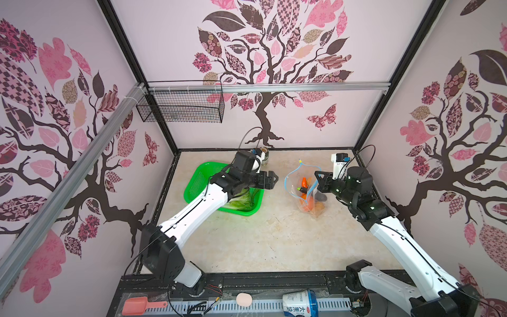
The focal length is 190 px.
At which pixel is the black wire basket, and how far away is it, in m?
(160, 102), 0.965 m
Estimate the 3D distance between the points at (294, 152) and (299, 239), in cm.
55.0
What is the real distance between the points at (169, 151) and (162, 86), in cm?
43.0
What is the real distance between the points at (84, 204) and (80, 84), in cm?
38.6
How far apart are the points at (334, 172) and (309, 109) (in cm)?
54.4
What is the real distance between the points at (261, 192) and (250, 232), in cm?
18.9
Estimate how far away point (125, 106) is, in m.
0.777
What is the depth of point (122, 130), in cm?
80.1
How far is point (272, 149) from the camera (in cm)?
125.8
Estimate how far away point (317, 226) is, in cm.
91.1
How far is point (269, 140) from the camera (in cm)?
123.3
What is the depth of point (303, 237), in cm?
88.3
